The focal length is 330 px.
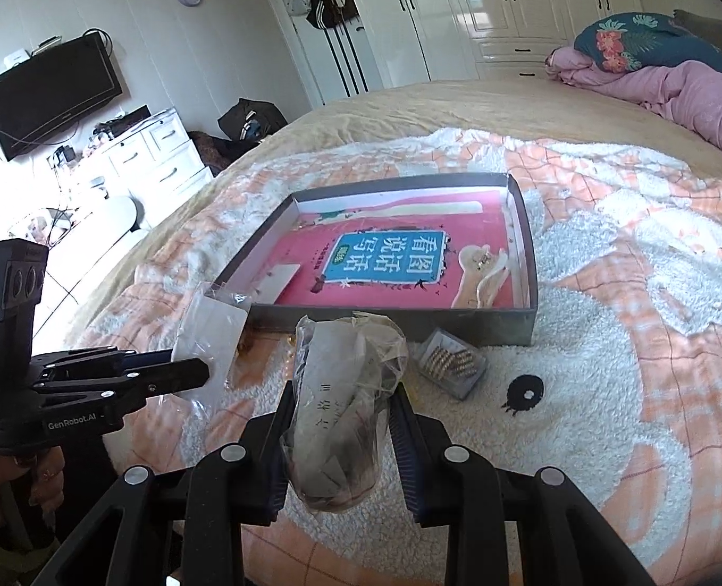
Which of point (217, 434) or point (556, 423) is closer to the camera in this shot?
point (556, 423)

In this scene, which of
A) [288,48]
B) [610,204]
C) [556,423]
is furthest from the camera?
[288,48]

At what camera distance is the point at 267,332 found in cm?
29.6

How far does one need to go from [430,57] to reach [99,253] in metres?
2.565

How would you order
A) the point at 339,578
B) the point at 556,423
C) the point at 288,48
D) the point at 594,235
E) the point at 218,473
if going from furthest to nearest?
the point at 288,48 → the point at 594,235 → the point at 556,423 → the point at 339,578 → the point at 218,473

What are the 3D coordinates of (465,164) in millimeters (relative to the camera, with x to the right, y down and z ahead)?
(165, -203, 468)

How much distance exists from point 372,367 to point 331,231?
1.024ft

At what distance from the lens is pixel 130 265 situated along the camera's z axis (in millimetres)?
568

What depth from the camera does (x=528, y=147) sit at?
421 mm

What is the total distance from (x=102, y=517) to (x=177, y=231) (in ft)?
2.203

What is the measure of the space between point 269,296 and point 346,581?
0.870ft

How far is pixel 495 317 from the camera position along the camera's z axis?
205mm

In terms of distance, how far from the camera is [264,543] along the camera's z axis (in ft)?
0.513

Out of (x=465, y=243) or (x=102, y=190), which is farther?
(x=102, y=190)

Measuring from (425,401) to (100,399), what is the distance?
19.3 cm

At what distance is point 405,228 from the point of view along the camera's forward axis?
1.205 feet

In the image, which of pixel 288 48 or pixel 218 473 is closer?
pixel 218 473

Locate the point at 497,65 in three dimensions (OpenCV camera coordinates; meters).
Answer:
(1.075, -1.768, 1.907)

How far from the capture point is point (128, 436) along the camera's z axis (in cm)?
24.1

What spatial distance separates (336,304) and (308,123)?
110.5 centimetres

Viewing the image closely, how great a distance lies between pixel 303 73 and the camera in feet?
9.476

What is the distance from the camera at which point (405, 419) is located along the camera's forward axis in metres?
0.091

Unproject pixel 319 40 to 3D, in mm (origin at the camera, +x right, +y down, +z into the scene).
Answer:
(-383, -2609, 2595)
